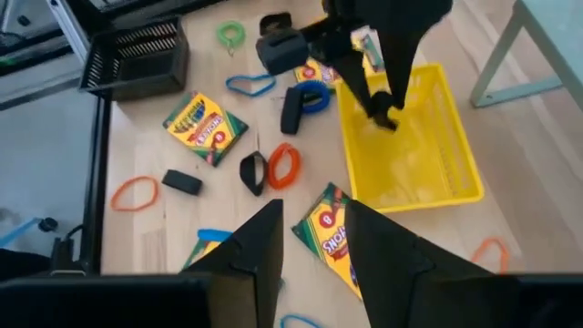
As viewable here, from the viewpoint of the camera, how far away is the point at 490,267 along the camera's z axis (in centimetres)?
28.5

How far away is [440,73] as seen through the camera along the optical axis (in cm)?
30.9

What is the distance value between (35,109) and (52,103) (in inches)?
4.49

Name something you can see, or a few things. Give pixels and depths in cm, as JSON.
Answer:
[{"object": "tray", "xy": [411, 149], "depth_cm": 34.0}, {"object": "crayon box", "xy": [332, 238], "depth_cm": 31.0}]

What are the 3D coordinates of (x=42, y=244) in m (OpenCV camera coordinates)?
(-1.144, 0.380, 1.355)

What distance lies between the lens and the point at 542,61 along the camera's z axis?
1.142 ft

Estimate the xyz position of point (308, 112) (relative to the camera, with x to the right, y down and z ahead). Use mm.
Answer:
(24, -65, 388)

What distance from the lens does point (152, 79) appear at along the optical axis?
41.6 cm

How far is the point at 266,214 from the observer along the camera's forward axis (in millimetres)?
89

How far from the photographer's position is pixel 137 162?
422 millimetres

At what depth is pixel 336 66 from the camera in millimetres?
225

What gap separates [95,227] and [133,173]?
8.5 cm

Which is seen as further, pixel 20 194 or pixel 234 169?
pixel 20 194

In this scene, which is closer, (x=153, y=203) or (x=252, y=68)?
(x=153, y=203)

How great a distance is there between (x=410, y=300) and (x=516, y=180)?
32.4 centimetres

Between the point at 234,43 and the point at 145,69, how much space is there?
158mm

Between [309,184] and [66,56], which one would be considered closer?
[309,184]

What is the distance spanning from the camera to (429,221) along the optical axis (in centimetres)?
31.2
